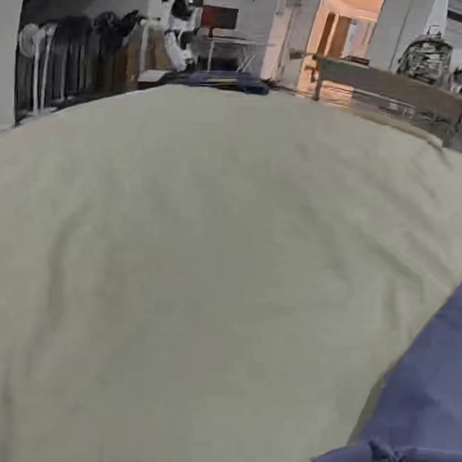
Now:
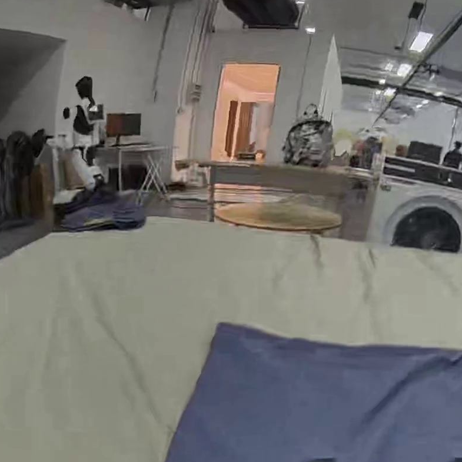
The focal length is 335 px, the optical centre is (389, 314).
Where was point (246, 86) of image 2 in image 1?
[348, 1]
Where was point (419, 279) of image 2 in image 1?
out of view
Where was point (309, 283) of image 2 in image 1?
[446, 175]
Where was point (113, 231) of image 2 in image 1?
[234, 93]
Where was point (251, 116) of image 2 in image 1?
[346, 32]
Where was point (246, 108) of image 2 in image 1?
[343, 23]
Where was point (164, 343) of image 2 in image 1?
[325, 179]
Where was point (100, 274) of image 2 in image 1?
[236, 118]
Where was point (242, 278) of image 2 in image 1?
[384, 154]
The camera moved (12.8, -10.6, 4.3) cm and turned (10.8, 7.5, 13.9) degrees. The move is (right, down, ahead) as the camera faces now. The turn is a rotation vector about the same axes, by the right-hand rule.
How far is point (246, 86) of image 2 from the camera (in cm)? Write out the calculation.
Match in image 1: (348, 1)
Lens distortion: too large to triangulate
Depth ≈ 488.5 cm
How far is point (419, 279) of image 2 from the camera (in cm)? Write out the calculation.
Match in image 1: out of view, so can't triangulate
Depth ≈ 77.9 cm
